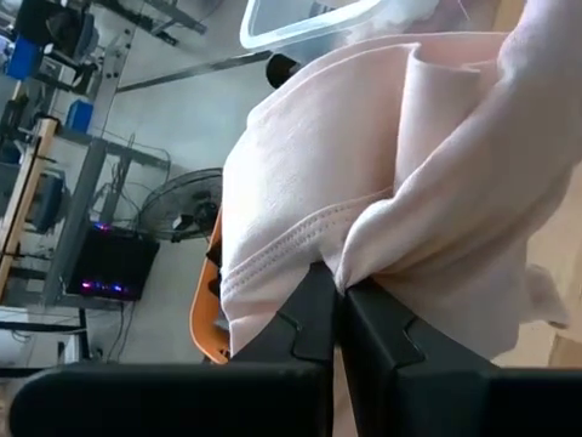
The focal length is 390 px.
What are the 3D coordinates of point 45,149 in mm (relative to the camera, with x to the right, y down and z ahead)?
(-1630, -455, 2624)

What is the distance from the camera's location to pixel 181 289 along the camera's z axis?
7.977 feet

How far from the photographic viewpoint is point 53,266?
273.5 centimetres

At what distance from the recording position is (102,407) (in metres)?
0.04

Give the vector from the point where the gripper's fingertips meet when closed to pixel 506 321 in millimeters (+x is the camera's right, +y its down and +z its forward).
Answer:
(49, 9, 1)

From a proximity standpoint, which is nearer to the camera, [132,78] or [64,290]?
[64,290]

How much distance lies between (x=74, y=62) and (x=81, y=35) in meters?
0.39

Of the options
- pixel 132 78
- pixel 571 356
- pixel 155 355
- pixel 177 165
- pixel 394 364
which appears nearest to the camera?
pixel 394 364

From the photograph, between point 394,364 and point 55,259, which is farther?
point 55,259

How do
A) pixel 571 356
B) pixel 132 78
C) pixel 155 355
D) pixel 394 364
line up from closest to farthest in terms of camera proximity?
pixel 394 364
pixel 571 356
pixel 155 355
pixel 132 78

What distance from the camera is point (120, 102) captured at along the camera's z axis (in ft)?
15.09

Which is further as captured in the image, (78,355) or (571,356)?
(78,355)

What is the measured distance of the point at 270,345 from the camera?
2.51 inches

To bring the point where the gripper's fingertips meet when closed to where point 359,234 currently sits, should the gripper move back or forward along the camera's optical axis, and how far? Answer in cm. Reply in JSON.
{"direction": "back", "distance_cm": 2.2}

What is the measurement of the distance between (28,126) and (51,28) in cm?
240.7

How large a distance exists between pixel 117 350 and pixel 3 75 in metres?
3.40

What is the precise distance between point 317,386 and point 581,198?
0.30 metres

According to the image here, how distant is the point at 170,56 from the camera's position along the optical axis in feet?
12.21

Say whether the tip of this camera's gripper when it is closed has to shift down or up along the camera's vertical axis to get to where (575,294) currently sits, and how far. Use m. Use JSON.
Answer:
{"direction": "down", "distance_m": 0.029}

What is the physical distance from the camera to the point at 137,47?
4.69 meters

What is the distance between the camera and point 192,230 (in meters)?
1.74

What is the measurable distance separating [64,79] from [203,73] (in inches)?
109.95

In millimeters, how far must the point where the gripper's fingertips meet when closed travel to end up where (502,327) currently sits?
49

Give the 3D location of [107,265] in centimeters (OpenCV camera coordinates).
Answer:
(-123.5, 31.5, 265.5)

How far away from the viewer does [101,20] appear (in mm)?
4601

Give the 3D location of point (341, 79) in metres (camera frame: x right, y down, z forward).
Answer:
(0.014, -0.038, 0.107)

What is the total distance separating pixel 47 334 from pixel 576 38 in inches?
152.99
